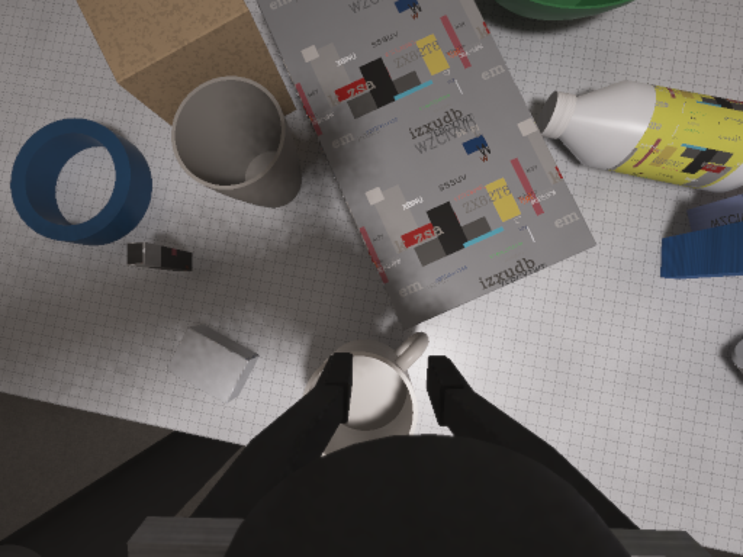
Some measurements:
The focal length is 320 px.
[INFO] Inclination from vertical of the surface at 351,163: 90 degrees
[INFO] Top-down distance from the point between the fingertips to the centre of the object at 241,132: 0.165 metres
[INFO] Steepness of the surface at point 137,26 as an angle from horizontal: 0 degrees
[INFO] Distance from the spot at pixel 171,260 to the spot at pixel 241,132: 0.111 metres
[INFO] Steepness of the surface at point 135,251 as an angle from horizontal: 1 degree
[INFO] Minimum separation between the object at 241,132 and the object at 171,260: 0.059 metres
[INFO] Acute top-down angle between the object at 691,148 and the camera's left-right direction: 13 degrees
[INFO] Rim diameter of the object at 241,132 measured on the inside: 0.066 metres
